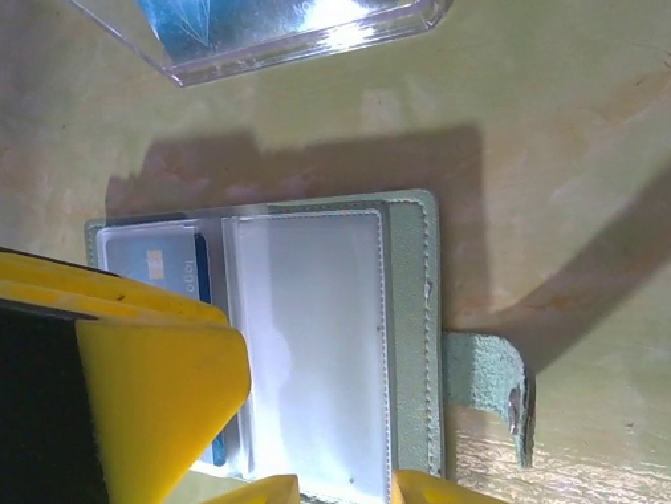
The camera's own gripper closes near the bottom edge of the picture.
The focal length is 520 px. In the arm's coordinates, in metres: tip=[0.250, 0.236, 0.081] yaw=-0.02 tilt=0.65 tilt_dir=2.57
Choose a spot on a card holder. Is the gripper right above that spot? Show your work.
Card holder: pixel (320, 354)
Spot straight below the gripper: (469, 397)
Error right in the picture ~ -0.046 m
Error up in the picture ~ 0.009 m
Picture right, in the arm's axes = (cos(yaw), sin(yaw)) = (cos(-0.02), sin(-0.02)) = (1.000, -0.020)
Picture up, in the arm's axes = (-sin(yaw), cos(yaw)) = (0.020, 1.000)
Move = error right * picture right + error up * picture up = -0.046 * (1.000, -0.020) + 0.009 * (0.020, 1.000) = (-0.046, 0.010) m
New position = tip + move = (0.250, 0.236) + (-0.046, 0.010) = (0.204, 0.246) m
Length of the move = sqrt((-0.046)**2 + 0.010**2) = 0.047 m
Lined up (within 0.02 m)? 0.047 >= 0.02, so no
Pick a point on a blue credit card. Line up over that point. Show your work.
Blue credit card: pixel (153, 267)
Spot straight below the gripper: (469, 397)
Error right in the picture ~ -0.116 m
Error up in the picture ~ 0.038 m
Picture right, in the arm's axes = (cos(yaw), sin(yaw)) = (cos(-0.02), sin(-0.02)) = (1.000, -0.020)
Picture up, in the arm's axes = (-sin(yaw), cos(yaw)) = (0.020, 1.000)
Move = error right * picture right + error up * picture up = -0.116 * (1.000, -0.020) + 0.038 * (0.020, 1.000) = (-0.115, 0.040) m
New position = tip + move = (0.250, 0.236) + (-0.115, 0.040) = (0.135, 0.276) m
Length of the move = sqrt((-0.115)**2 + 0.040**2) = 0.122 m
Already lined up (within 0.02 m)? 0.122 >= 0.02, so no
